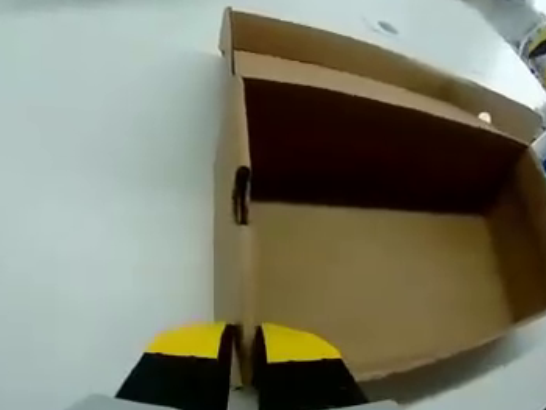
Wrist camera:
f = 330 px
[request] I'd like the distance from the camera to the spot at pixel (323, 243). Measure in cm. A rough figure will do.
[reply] 22
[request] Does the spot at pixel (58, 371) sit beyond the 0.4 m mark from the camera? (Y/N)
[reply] N
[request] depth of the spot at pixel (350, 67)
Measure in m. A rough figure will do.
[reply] 0.32
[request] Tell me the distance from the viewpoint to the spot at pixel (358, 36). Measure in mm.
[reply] 429
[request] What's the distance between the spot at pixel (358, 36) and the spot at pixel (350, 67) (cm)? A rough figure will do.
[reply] 15
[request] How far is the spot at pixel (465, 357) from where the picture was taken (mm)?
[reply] 221
